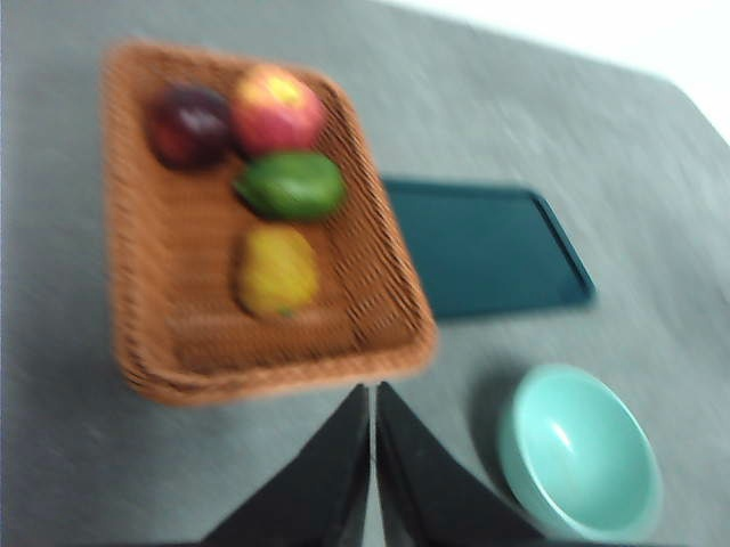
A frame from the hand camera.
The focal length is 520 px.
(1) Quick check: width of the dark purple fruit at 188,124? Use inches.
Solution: 2.3 in.
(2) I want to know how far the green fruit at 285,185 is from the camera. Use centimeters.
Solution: 38.2 cm.
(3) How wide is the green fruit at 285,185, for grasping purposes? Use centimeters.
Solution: 5.2 cm.
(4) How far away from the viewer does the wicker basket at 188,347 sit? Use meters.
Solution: 0.334 m.
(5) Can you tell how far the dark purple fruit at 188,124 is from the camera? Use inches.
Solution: 14.4 in.
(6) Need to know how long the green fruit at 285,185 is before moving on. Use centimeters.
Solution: 8.4 cm.
